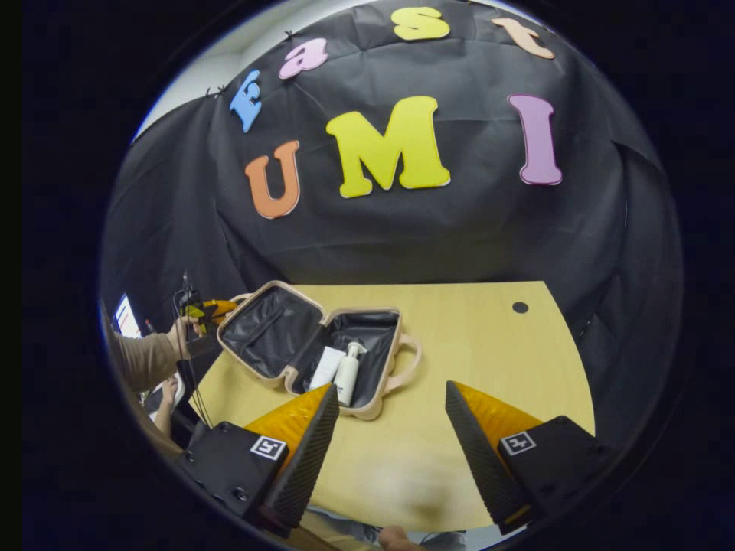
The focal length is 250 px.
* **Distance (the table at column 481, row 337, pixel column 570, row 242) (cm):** 47.1
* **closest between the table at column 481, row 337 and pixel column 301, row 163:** table at column 481, row 337
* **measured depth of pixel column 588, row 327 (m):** 0.730
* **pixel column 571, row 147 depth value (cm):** 45.1
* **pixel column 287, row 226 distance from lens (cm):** 94.3
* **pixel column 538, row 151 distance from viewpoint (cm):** 50.1
